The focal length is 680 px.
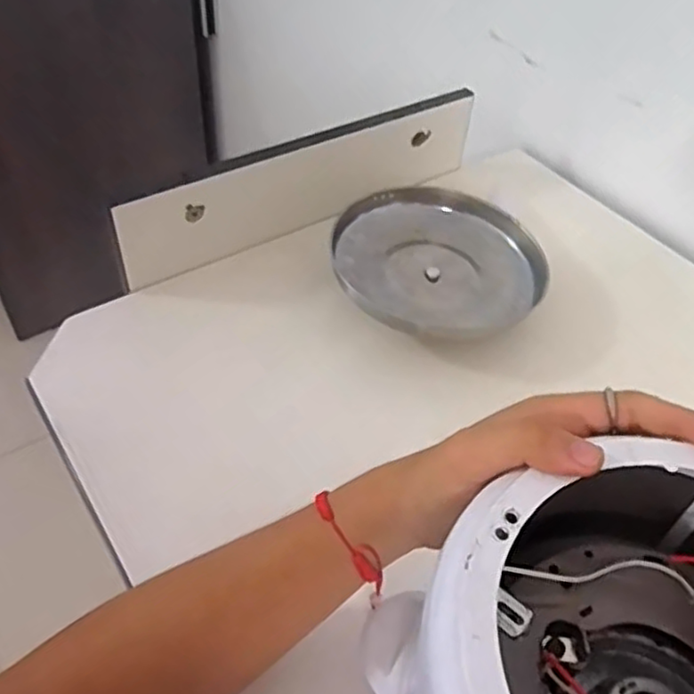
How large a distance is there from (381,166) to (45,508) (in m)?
0.95

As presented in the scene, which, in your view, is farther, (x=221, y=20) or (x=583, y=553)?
(x=221, y=20)

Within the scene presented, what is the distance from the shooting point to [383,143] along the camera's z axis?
0.68 meters

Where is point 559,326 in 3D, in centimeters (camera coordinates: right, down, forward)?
(18.2, -1.7, 58.5)

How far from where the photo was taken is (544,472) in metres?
0.30

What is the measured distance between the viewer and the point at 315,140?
2.051ft

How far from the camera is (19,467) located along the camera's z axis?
4.106 feet

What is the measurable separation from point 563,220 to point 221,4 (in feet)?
3.03

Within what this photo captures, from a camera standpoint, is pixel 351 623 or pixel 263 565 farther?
pixel 351 623

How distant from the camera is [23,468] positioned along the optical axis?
1256 mm

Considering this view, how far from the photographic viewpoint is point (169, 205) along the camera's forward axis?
57.1 centimetres

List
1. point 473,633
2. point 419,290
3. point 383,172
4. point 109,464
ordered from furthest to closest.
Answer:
point 383,172 > point 419,290 > point 109,464 > point 473,633

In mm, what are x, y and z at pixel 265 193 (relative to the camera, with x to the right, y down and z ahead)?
(-74, -140, 622)

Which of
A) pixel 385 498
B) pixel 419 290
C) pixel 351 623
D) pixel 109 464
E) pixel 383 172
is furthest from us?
pixel 383 172

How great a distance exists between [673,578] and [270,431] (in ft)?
1.03

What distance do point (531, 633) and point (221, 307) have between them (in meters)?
0.39

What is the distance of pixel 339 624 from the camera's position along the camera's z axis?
40.4 cm

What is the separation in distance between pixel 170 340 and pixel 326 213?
0.681 ft

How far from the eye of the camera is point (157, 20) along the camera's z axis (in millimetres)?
1239

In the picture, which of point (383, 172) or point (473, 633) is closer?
point (473, 633)

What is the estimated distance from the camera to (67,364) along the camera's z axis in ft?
1.80

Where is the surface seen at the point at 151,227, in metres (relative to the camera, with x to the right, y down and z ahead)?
(-0.165, -0.101, 0.577)

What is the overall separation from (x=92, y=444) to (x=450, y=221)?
36.6 centimetres
